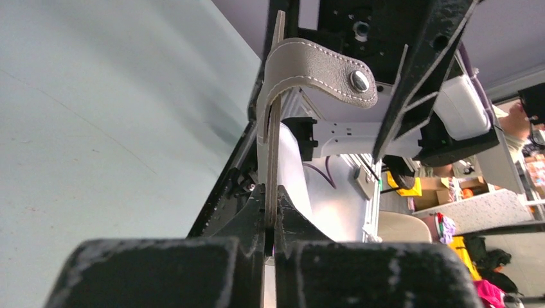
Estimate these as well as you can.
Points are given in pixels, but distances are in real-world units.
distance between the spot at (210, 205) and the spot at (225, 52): 36cm.
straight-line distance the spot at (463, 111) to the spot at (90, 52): 55cm.
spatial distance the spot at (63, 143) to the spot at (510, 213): 422cm.
